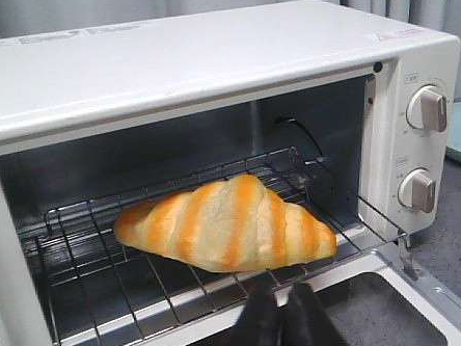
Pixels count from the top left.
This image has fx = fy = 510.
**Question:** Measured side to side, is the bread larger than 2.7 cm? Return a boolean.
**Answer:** True

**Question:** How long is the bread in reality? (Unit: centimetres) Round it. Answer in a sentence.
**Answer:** End to end, the bread spans about 14 cm.

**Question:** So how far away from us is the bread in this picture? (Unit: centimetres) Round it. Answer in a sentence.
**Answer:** From the look of it, the bread is 32 cm from the camera.

